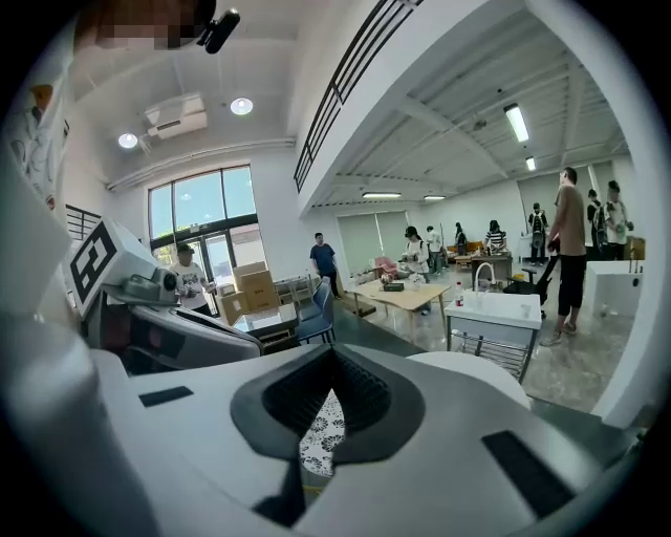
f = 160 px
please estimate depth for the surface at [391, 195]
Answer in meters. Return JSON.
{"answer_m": 3.81}
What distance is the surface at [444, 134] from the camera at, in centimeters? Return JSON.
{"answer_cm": 159}
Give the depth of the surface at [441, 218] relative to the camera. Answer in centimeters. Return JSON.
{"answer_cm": 506}
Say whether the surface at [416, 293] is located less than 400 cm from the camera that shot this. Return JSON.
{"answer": true}
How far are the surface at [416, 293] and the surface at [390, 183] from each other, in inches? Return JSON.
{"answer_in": 124}
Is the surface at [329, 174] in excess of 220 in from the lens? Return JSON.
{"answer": false}
